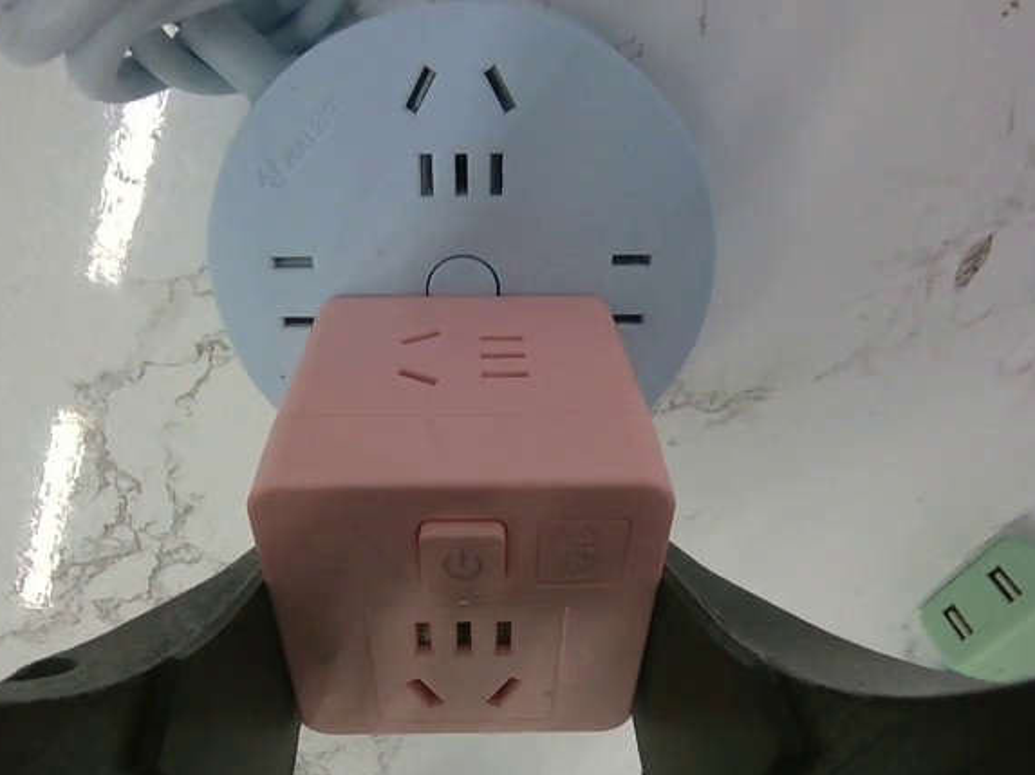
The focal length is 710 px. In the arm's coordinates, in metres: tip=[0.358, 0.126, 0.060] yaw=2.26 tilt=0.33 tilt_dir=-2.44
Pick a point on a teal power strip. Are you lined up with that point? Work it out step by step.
Teal power strip: pixel (990, 622)
Going straight down, the gripper lands at: (466, 533)
Error right in the image ~ 0.153 m
Error up in the image ~ -0.059 m
Image right, in the arm's axes = (cos(yaw), sin(yaw)) = (cos(2.26), sin(2.26)) = (-0.636, 0.772)
Image up, in the arm's axes = (-sin(yaw), cos(yaw)) = (-0.772, -0.636)
Move = error right * image right + error up * image up = 0.153 * (-0.636, 0.772) + (-0.059) * (-0.772, -0.636) = (-0.052, 0.156) m
Goal = tip + move = (0.358, 0.126) + (-0.052, 0.156) = (0.306, 0.282) m
Length of the move = sqrt((-0.052)**2 + 0.156**2) = 0.164 m
Lined up (within 0.02 m)? 0.164 >= 0.02, so no
